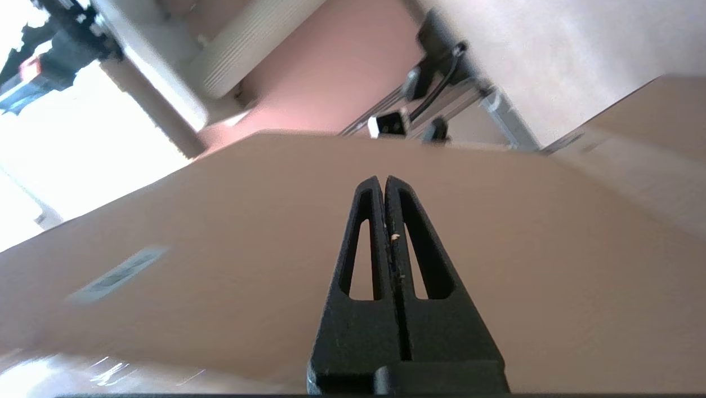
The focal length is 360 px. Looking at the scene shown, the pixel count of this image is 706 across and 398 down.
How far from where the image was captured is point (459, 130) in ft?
4.509

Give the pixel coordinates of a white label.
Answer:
(117,275)

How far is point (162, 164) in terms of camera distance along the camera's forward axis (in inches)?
70.29

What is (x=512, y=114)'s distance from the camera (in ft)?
3.314

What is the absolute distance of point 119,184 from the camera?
182.8cm

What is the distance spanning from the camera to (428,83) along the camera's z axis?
1454 millimetres

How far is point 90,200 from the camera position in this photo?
1840 mm
